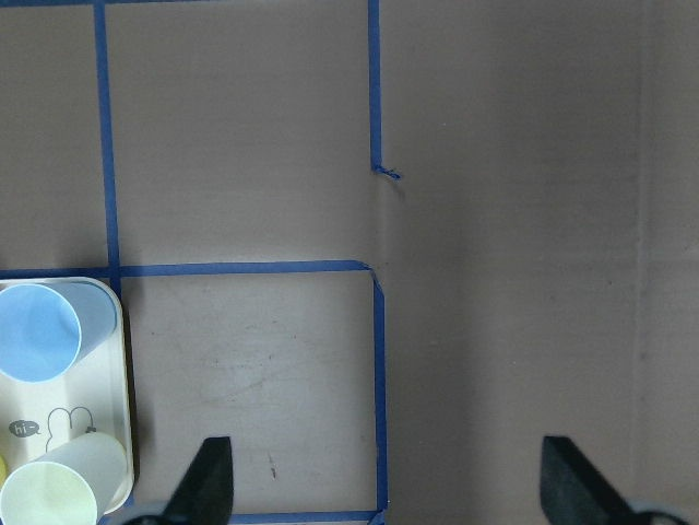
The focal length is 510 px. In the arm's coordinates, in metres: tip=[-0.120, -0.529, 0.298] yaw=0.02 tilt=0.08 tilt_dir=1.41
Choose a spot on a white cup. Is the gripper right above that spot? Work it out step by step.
White cup: pixel (67, 487)
Where the gripper would land: (364, 315)
Error right in the picture ~ -0.282 m
Error up in the picture ~ -0.154 m
Picture right, in the arm's axes = (cos(yaw), sin(yaw)) = (cos(0.02), sin(0.02)) = (1.000, 0.020)
Picture up, in the arm's axes = (-sin(yaw), cos(yaw)) = (-0.020, 1.000)
Move = error right * picture right + error up * picture up = -0.282 * (1.000, 0.020) + (-0.154) * (-0.020, 1.000) = (-0.279, -0.160) m
Target = tip + move = (-0.120, -0.529) + (-0.279, -0.160) = (-0.399, -0.689) m
Length of the move = sqrt((-0.279)**2 + (-0.160)**2) = 0.322 m
Lined up (within 0.02 m)? 0.322 >= 0.02, so no
